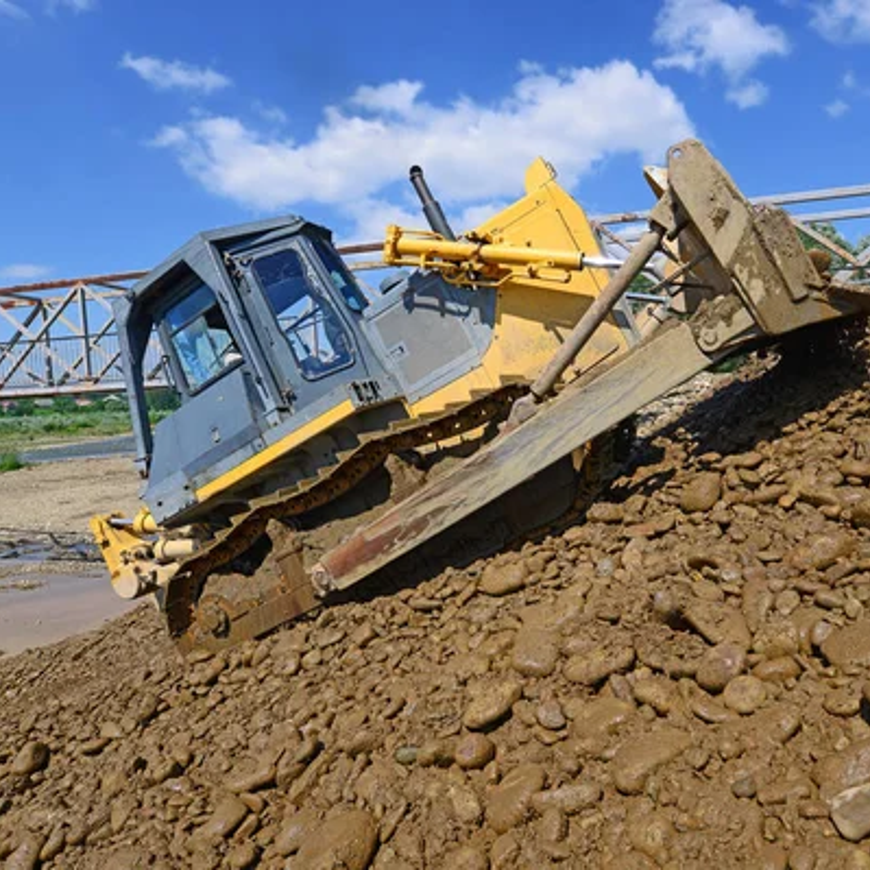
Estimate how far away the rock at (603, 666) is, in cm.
344.9
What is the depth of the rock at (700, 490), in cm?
436.7
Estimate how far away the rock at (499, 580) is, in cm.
432.8
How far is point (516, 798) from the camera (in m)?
3.033
